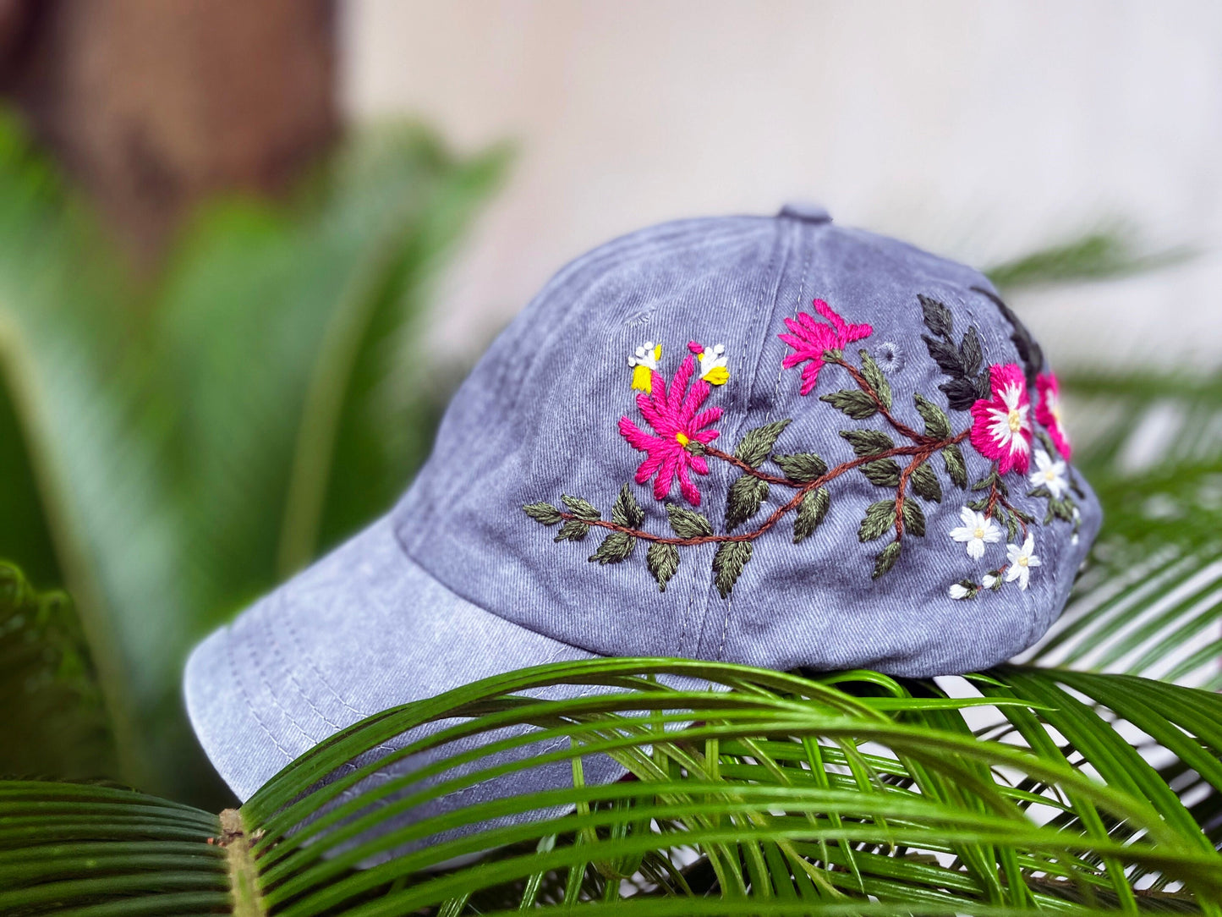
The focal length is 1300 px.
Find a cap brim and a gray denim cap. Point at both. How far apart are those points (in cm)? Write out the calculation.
Cap brim: at (346, 658), depth ≈ 36.6 cm
Gray denim cap: at (693, 488), depth ≈ 33.6 cm
Offset in the image plane ≈ 10.8 cm
Depth offset = 36.6 - 33.6 = 3.0 cm
Straight-line distance = √(offset in the image plane² + depth offset²) = √(10.8² + 3.0²) = 11.2 cm
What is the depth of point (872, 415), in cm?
33.5
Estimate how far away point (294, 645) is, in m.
0.378
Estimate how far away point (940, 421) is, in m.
0.338
